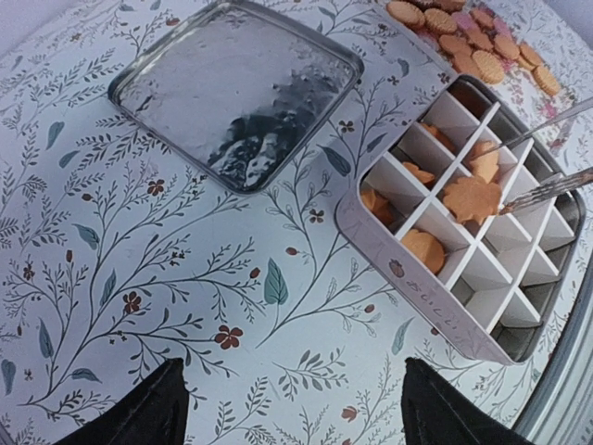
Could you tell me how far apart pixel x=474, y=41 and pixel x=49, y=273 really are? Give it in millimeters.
Best guess: 508 millimeters.

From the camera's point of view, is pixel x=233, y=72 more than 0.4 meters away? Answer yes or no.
No.

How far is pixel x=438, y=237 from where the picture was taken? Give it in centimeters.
It's roughly 21.8 centimeters from the lens.

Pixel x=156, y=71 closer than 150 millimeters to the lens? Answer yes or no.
No.

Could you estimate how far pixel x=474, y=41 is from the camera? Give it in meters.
About 0.304 meters from the camera.

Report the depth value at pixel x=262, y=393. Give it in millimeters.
Maybe 197 millimeters.

